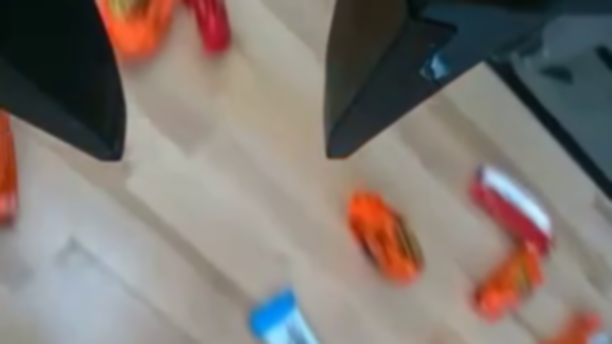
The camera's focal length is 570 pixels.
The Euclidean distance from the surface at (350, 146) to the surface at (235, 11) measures 33.4 cm.
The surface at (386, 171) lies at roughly 43.5 cm from the camera.
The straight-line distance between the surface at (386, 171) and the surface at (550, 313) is 19.2 cm.
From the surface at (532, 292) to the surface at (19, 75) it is 47.6 cm.
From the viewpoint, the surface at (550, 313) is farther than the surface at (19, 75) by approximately 40.8 cm.
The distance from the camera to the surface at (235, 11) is 40.9 cm.
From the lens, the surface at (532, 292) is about 47.6 cm away.
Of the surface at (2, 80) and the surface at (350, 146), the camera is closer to the surface at (2, 80).
